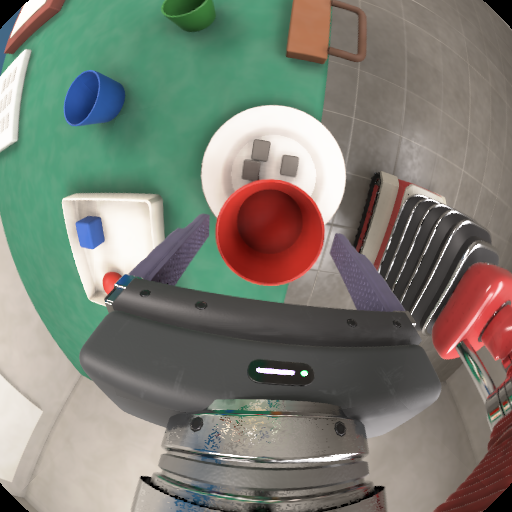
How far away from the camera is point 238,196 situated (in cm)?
21.5

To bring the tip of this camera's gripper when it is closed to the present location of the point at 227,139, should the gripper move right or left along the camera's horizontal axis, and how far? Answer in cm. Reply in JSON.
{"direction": "left", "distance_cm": 5.2}

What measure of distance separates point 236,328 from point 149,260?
0.078 metres

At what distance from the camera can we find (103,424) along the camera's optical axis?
1.366 metres

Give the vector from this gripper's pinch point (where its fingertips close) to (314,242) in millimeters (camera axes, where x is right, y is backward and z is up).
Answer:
(49, -15, -8)

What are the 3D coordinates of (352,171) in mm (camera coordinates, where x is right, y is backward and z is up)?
(503, -932, 440)

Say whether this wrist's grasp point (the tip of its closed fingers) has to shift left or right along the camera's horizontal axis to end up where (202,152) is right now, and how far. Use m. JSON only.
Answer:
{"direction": "left", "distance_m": 0.089}

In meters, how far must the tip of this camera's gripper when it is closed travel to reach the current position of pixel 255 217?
0.072

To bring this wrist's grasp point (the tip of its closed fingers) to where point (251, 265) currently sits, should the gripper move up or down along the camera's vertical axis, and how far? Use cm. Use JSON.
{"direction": "down", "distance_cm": 3.4}

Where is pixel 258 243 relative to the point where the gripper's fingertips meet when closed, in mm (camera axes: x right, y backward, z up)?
(-13, -75, -5)

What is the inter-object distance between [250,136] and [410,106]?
1.196m

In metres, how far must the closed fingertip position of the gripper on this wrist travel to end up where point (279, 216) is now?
0.070

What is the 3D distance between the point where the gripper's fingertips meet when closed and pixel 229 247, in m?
0.056

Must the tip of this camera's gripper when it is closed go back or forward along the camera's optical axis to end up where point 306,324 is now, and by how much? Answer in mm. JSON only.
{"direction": "back", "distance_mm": 136}

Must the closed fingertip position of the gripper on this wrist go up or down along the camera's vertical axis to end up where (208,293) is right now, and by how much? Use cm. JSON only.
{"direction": "down", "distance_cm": 3.7}

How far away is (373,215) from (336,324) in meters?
1.005

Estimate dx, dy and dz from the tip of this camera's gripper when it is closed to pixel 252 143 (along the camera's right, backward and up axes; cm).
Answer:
(-2.1, -3.3, 12.3)

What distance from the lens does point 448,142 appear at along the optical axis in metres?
0.737

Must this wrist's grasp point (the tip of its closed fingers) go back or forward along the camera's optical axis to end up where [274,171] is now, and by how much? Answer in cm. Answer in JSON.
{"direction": "forward", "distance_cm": 4.8}

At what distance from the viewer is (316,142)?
8.77 inches
